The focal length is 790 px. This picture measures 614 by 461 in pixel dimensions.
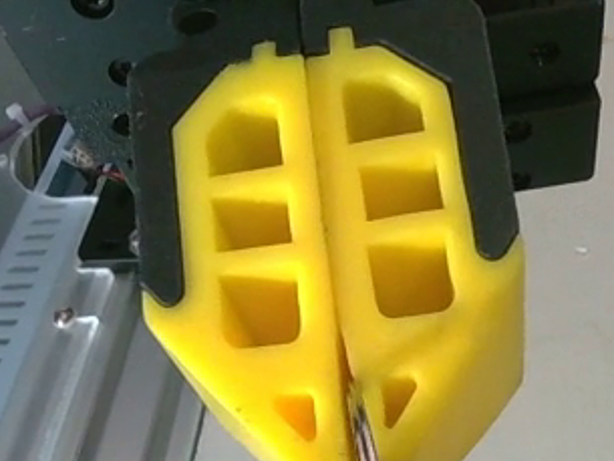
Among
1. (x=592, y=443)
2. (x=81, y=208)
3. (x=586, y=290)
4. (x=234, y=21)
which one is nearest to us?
(x=234, y=21)

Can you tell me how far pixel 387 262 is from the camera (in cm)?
10.4

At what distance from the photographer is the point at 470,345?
3.83 inches

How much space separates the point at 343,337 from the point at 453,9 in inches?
1.99

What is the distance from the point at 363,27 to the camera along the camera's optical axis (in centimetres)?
11.6

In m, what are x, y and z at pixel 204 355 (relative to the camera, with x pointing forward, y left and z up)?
(0.102, 0.013, -0.016)

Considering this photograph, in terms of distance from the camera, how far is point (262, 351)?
101mm

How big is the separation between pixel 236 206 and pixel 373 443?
0.120 feet

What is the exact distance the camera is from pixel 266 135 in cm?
11.7

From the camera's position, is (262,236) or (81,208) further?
(81,208)

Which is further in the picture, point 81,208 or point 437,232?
point 81,208

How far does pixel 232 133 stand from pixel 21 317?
31.0 cm

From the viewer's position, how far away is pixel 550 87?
150 mm

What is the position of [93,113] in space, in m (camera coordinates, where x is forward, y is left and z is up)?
(0.146, 0.038, 0.021)

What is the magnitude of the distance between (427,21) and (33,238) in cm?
35.6

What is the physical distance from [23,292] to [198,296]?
12.86 inches

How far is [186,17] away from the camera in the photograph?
5.16 inches

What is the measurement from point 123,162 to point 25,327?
25.8 cm

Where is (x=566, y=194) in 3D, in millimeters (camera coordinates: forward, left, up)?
(379, -127, 18)

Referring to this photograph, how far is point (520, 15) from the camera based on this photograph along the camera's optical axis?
139 mm

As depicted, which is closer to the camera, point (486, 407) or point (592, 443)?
point (486, 407)

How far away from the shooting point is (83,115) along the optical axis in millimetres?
146

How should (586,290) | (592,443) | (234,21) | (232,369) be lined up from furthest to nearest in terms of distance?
(586,290) → (592,443) → (234,21) → (232,369)
